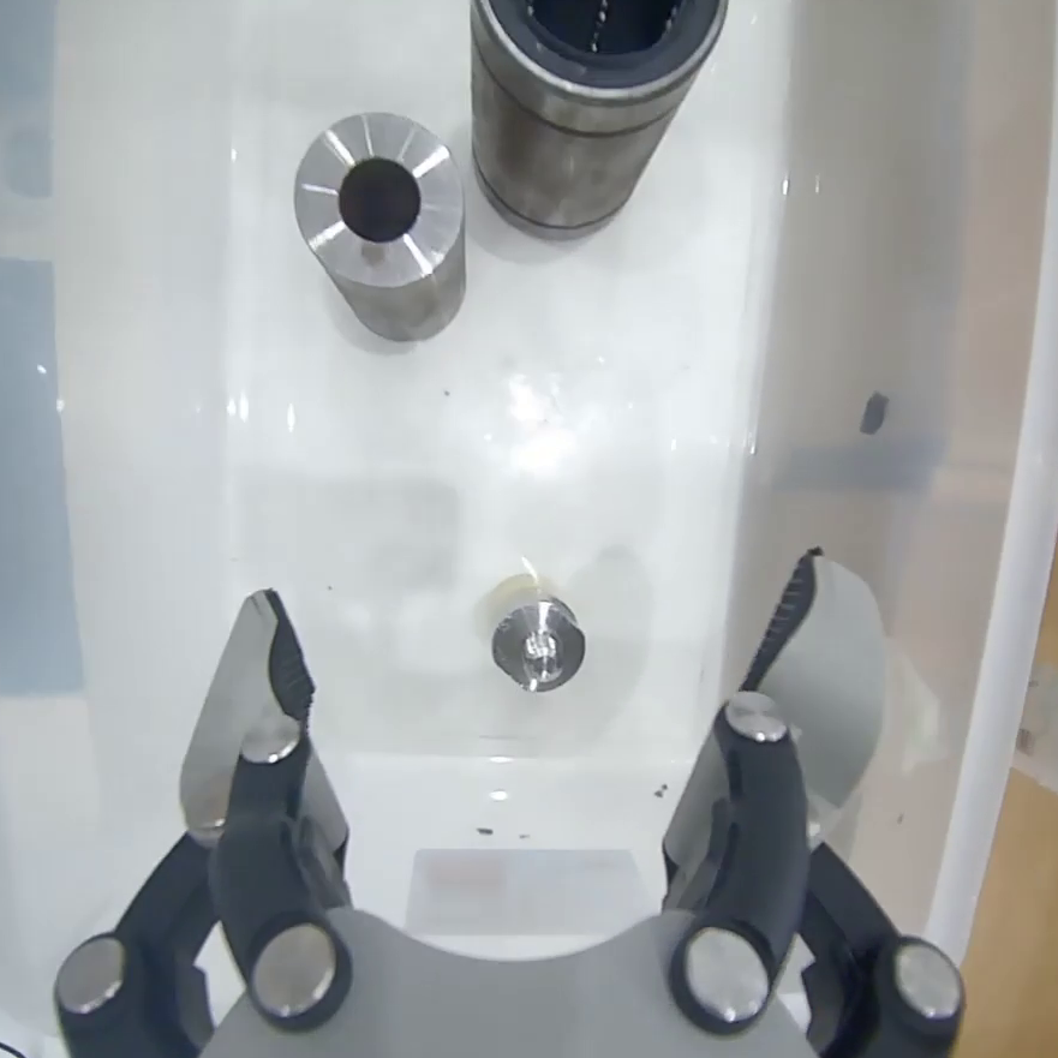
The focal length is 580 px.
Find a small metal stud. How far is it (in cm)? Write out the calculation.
Position in the image: (538, 650)
Opposite edges: (509, 678), (570, 610)
Apparent size = √((570 − 509)² + (678 − 610)²) = 91 px
Actual size ≈ 2.4 cm
Distance = focal length × actual size / apparent size = 580 × 2.4 / 91 = 15.3 cm
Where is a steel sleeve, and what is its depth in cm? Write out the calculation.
Position in the image: (384, 223)
Opposite edges: (299, 229), (463, 225)
Apparent size = √((463 − 299)² + (229 − 225)²) = 164 px
Actual size ≈ 3.7 cm
Distance = focal length × actual size / apparent size = 580 × 3.7 / 164 = 13.1 cm
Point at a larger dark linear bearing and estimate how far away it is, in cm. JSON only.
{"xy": [587, 89], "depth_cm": 10.9}
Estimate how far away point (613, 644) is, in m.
0.20
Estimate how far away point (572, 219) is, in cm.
16.1
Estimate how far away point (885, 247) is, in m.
0.14
